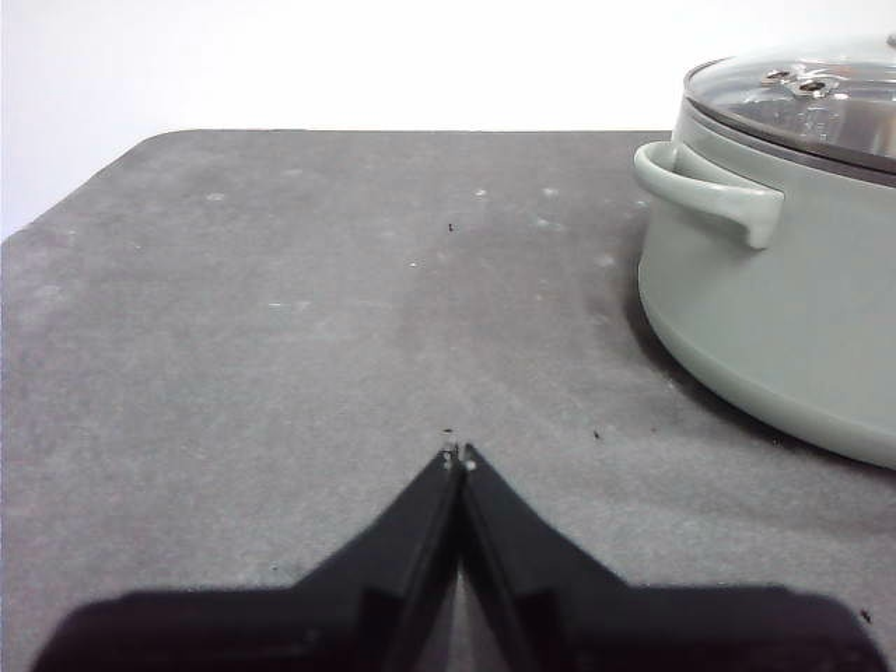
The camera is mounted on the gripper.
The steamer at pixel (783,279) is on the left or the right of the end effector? Going by the photo, right.
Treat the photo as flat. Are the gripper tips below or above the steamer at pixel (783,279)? In the photo, the gripper tips are below the steamer at pixel (783,279).
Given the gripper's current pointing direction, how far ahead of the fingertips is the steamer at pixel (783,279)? 13 centimeters forward.
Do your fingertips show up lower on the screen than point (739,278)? Yes.
